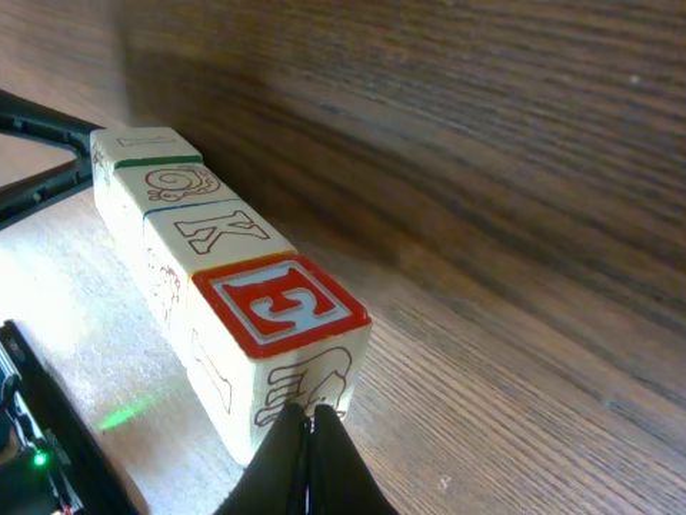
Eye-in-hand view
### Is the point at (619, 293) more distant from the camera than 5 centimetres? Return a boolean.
true

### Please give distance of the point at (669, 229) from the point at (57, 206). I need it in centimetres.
Close to 31.5 centimetres.

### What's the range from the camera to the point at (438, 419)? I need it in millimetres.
It's 127 millimetres away.

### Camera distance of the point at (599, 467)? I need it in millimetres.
Depth: 102 millimetres.

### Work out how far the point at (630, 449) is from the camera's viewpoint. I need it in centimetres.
9.7 centimetres, roughly.

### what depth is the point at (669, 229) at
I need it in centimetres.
Its depth is about 8.3 centimetres.

